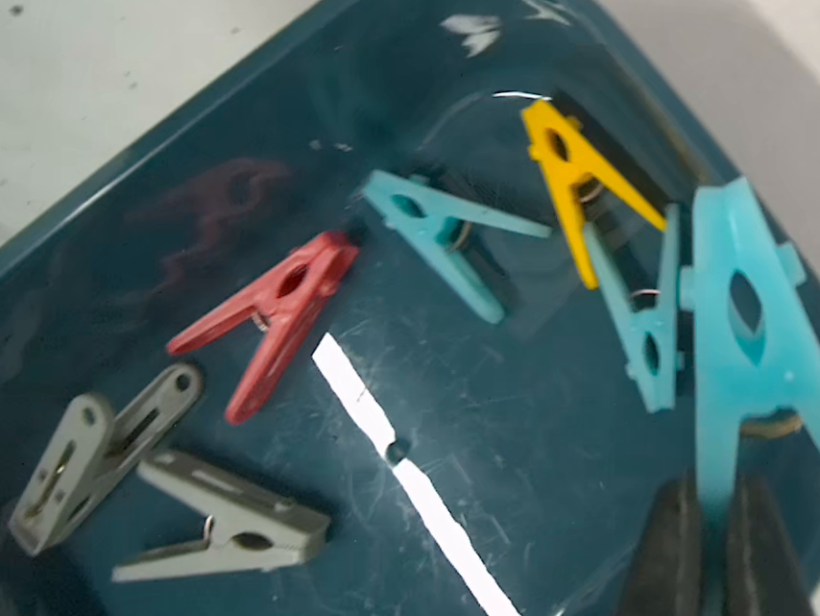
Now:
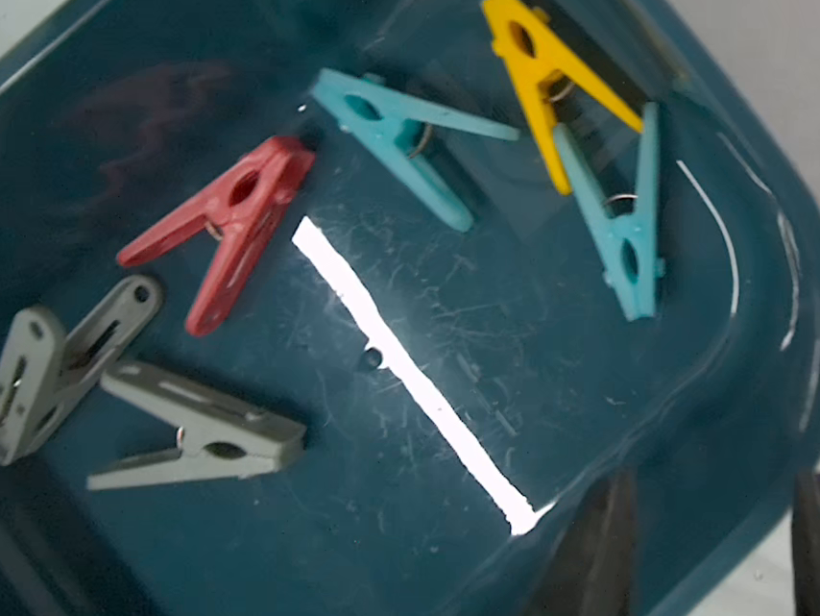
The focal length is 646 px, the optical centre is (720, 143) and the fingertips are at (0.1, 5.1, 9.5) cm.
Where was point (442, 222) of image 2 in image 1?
[475, 315]
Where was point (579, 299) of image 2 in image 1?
[601, 390]
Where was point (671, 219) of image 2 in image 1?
[691, 314]
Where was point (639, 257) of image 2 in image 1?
[660, 350]
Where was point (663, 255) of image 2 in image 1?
[684, 348]
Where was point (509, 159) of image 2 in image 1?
[537, 253]
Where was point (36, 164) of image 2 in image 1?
[102, 257]
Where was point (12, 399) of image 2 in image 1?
[53, 485]
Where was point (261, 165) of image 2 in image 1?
[310, 259]
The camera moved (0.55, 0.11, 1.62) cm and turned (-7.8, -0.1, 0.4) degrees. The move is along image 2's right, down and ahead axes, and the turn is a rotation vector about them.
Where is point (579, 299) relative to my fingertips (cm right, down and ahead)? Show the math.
Same point in image 1: (601, 390)
Lens distortion: small
Corrected for the turn = (601, 390) rotated by (7.8, 0.1, -0.4) degrees = (608, 294)
Disparity in x = 608 - 579 = 29 px
Pixels from centre = 608 - 720 = -112 px
Depth = (focal length * move right - pixels from centre * move ahead) / disparity = (646 * 0.55 - (-112) * 1.62) / 29 = (355.3 - (-181.44)) / 29 = 536.74 / 29 = 18.5 cm
Right of the camera ~ -4.0 cm
Down from the camera ~ 4.1 cm
Offset = (right, down, depth) - fingertips = (-4.0, 4.1, 18.5) - (0.1, 5.1, 9.5) = (-4.1, -1.0, 9.0) cm
Is that point where the fingertips would close? no
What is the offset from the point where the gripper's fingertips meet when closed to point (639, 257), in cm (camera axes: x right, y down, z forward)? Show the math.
Same point in image 1: (660, 350)
Lens distortion: small
Corrected for the turn = (660, 350) rotated by (7.8, 0.1, -0.4) degrees = (664, 257)
Disparity in x = 664 - 639 = 25 px
Pixels from centre = 664 - 720 = -56 px
Depth = (focal length * move right - pixels from centre * move ahead) / disparity = (646 * 0.55 - (-56) * 1.62) / 25 = (355.3 - (-90.72)) / 25 = 446.02 / 25 = 17.8 cm
Right of the camera ~ -2.2 cm
Down from the camera ~ 2.9 cm
Offset = (right, down, depth) - fingertips = (-2.2, 2.9, 17.8) - (0.1, 5.1, 9.5) = (-2.3, -2.2, 8.3) cm
Is that point where the fingertips would close? no
